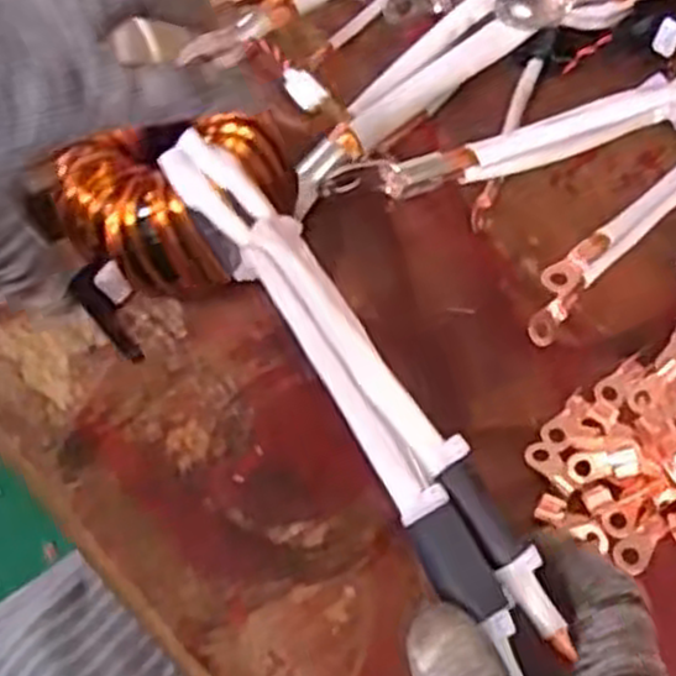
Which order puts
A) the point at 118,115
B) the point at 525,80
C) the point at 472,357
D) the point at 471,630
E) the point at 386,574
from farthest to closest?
the point at 525,80
the point at 472,357
the point at 386,574
the point at 118,115
the point at 471,630

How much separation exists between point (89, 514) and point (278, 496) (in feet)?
0.214

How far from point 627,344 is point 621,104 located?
0.098 m

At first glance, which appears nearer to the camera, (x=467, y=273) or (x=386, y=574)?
(x=386, y=574)

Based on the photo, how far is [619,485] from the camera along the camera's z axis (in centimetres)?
33.9

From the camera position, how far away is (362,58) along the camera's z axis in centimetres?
46.6

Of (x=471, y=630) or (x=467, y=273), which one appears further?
(x=467, y=273)

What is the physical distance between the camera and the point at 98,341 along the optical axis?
38.1 centimetres

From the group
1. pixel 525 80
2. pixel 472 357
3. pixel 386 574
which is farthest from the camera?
pixel 525 80

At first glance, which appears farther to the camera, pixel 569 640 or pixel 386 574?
pixel 386 574

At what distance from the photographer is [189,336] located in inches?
14.93

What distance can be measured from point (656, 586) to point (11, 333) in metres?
0.257

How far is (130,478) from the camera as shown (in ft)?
1.150

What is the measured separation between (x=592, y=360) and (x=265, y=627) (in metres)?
0.157

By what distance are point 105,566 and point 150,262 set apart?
0.348 feet

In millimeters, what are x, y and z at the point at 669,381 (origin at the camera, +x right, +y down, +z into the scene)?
(128, 16, 361)

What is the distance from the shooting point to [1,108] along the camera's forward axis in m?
0.283

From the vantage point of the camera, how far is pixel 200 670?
12.53 inches

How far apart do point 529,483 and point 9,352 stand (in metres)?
0.204

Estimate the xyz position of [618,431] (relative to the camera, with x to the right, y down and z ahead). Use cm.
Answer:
(10.5, 3.4, 35.3)

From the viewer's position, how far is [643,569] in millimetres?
332

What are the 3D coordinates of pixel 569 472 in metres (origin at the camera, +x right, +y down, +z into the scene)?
(0.084, 0.048, 0.344)

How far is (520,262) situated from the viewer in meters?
0.396
